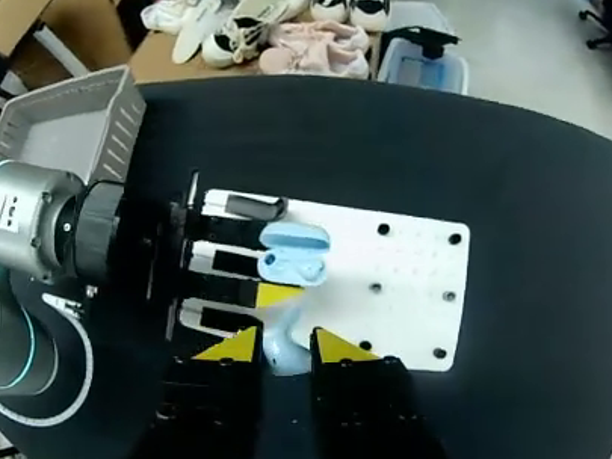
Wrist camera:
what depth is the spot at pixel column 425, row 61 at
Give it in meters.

I'd estimate 1.018 m.

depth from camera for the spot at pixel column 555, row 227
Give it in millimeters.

Around 316 mm.

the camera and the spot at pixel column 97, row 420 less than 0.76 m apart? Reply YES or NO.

YES

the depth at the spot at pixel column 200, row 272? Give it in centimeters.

I'd estimate 22.9 cm.

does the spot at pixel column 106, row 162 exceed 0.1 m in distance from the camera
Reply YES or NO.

YES

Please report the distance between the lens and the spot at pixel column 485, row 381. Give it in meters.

Around 0.290 m.

